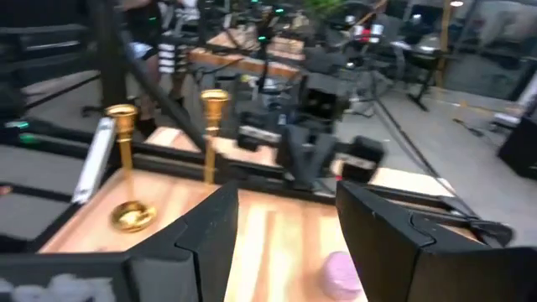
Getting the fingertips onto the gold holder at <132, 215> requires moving 8.9 inches to the left, 7.7 inches down and 10.8 inches forward.
